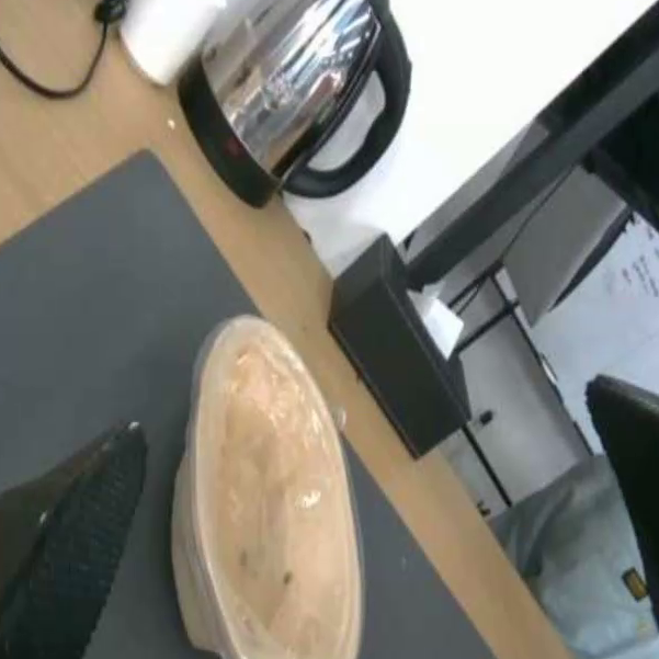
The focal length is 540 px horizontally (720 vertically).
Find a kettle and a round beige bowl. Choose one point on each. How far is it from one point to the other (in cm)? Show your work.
Kettle: at (276, 77), depth ≈ 55.8 cm
Round beige bowl: at (265, 540), depth ≈ 35.9 cm
Gap in the image plane ≈ 31.4 cm
Depth gap = 55.8 − 35.9 = 19.9 cm
Total distance = √(gap in the image plane² + depth gap²) = √(31.4² + 19.9²) = 37.2 cm
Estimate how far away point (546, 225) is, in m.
1.691
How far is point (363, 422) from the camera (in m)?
0.651
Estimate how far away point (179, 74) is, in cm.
56.8
